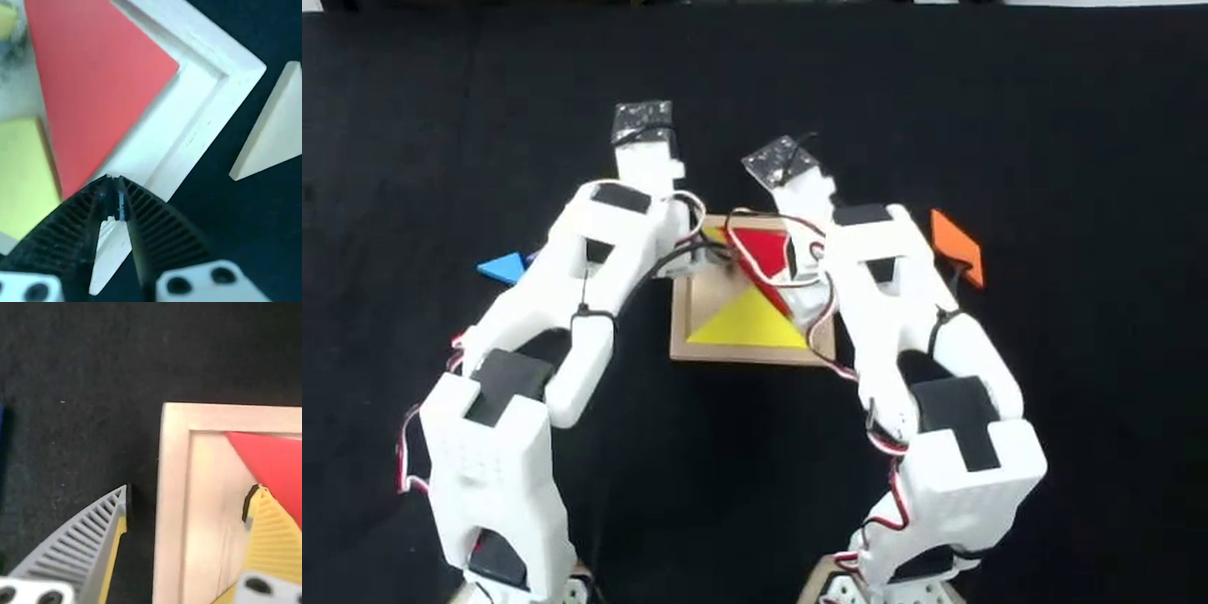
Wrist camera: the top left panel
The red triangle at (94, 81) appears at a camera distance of 107 mm.
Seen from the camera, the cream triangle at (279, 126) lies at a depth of 114 mm.
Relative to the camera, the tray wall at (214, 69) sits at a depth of 110 mm.
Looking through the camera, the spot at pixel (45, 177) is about 116 mm away.
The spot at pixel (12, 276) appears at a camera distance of 73 mm.
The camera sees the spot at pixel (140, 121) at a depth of 115 mm.
